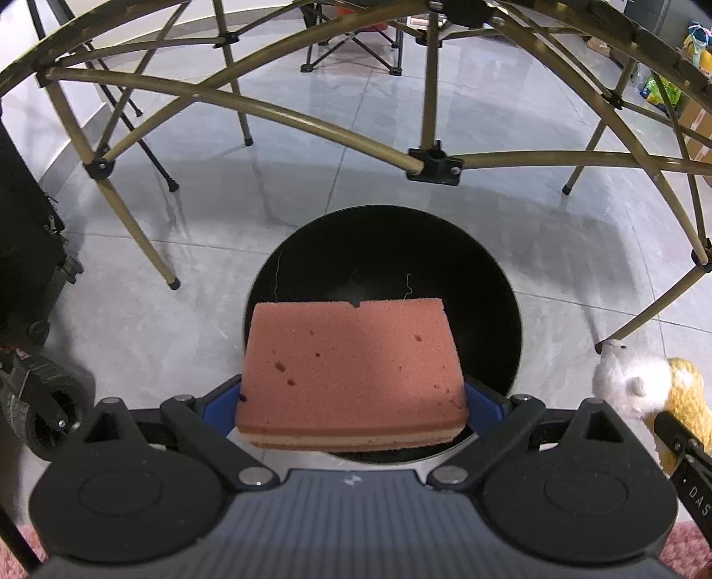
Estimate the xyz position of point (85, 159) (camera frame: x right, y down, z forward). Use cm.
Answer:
(-33.1, -17.1, 28.0)

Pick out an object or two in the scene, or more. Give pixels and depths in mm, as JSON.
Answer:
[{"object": "bin", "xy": [475, 304], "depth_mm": 306}, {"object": "sponge", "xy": [352, 361], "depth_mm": 137}]

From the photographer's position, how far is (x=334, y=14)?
3.786 feet

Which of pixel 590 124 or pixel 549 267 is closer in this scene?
pixel 549 267

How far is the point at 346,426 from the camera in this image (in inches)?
4.61

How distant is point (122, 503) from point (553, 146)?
1111 millimetres

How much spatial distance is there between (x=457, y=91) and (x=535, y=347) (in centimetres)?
86.3

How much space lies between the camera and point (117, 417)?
2.83 inches

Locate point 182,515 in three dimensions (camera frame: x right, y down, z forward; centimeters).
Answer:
(-3.0, 3.8, 4.3)

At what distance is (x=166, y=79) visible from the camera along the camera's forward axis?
0.669ft

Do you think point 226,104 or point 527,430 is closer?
point 527,430

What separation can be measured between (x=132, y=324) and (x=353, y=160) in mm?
591

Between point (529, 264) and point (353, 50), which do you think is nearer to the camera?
point (529, 264)

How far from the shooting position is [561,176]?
73.3 cm

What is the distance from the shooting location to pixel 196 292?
1.858 ft

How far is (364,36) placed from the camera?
1.144 metres

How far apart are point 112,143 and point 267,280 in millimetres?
1093

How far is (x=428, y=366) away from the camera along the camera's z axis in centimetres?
13.7
